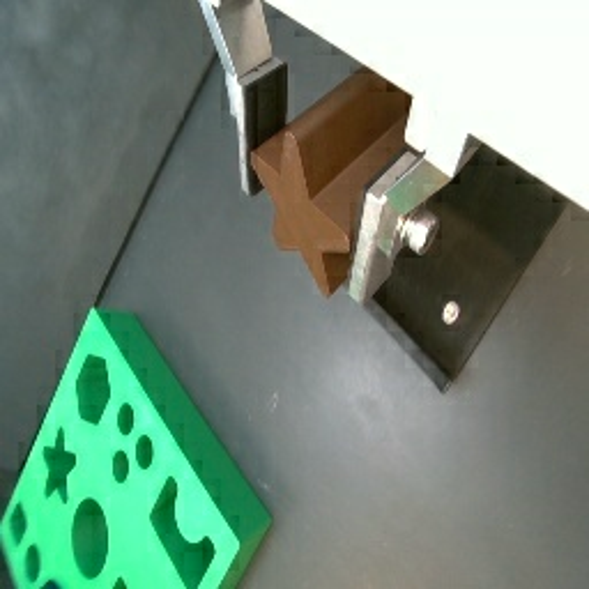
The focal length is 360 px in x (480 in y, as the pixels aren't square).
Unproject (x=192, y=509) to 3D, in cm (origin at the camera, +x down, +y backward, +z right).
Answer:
(12.5, -28.1, -7.5)

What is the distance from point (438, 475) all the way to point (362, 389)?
0.068 meters

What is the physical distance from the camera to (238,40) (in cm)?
13.1

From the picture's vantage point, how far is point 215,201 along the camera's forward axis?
0.364 m

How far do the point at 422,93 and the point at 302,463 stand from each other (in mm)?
260

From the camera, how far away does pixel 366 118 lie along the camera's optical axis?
0.477ft

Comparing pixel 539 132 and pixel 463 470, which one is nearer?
pixel 539 132

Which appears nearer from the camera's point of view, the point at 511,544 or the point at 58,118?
the point at 511,544

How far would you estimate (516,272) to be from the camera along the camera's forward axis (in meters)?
0.236

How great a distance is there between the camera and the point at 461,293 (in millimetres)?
249

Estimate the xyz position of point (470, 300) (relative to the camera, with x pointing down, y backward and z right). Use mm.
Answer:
(2, -246, 126)

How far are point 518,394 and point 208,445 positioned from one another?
244 mm

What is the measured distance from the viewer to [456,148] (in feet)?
0.301

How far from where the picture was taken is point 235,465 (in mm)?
324

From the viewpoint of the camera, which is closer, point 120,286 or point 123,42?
point 123,42

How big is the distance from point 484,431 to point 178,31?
1.256 ft

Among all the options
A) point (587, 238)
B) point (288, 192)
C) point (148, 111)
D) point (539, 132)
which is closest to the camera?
point (539, 132)

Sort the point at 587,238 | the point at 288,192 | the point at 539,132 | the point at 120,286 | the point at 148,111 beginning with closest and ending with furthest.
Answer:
the point at 539,132 → the point at 288,192 → the point at 587,238 → the point at 148,111 → the point at 120,286

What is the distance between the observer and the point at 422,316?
0.259 metres

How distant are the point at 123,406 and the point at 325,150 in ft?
0.920

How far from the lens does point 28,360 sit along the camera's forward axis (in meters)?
0.425

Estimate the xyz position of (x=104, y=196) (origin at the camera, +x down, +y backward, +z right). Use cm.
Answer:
(-8.2, -39.2, -20.0)

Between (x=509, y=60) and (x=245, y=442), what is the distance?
0.302m
